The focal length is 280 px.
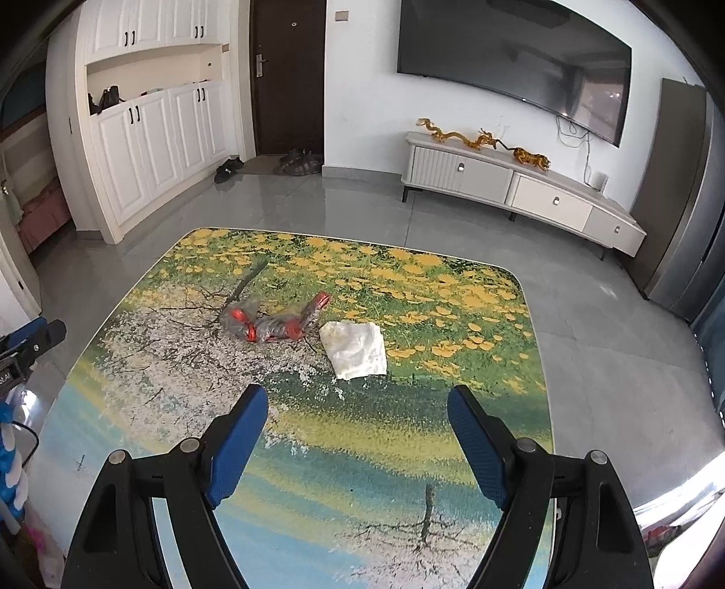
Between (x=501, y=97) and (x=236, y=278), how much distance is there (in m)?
1.84

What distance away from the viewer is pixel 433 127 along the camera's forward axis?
133.7cm

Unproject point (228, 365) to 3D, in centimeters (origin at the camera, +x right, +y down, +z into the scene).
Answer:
(-13.7, 5.2, 26.9)

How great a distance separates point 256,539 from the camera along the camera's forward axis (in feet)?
0.51

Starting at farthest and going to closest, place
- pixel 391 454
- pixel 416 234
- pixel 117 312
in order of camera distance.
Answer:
1. pixel 416 234
2. pixel 117 312
3. pixel 391 454

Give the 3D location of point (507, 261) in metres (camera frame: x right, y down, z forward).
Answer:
(0.759, -0.278, 1.257)

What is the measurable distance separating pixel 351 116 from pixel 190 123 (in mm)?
1359

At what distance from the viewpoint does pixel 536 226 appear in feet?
5.21

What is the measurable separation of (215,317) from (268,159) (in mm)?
2551

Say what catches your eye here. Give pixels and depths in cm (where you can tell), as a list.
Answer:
- crumpled clear plastic wrapper (277,323)
- desk (136,390): 23.4 cm
- counter (476,317): 32.7 cm
- crumpled white paper napkin (356,350): 27.4 cm

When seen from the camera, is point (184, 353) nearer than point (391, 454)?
No

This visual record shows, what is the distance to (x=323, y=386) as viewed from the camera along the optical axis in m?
0.26

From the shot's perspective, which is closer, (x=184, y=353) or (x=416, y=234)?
(x=184, y=353)

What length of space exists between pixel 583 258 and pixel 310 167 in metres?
2.08

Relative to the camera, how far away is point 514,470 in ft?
0.20

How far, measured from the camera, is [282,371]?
0.27 meters

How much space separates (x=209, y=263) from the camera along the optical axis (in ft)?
1.28

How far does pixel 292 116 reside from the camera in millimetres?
2065
